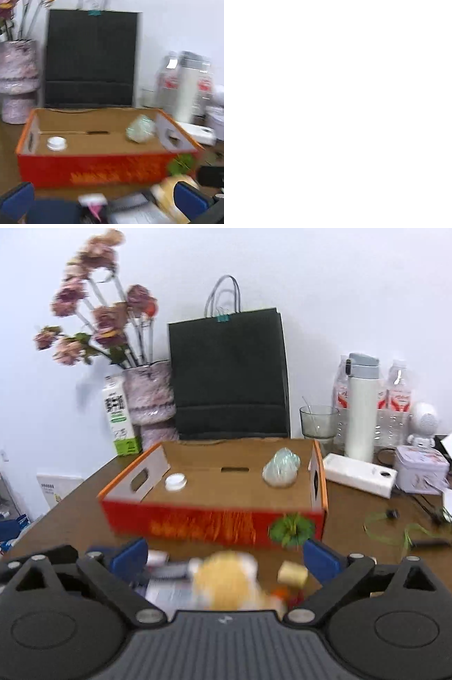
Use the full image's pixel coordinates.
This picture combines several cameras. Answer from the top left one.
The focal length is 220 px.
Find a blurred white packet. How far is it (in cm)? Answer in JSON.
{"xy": [136, 219], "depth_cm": 25.7}
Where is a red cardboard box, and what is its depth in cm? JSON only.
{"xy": [106, 170], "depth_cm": 36.1}
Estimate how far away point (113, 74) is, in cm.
58.9
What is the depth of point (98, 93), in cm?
60.6
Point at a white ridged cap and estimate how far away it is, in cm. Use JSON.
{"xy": [56, 143], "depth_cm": 48.7}
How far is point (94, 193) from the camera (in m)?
0.363
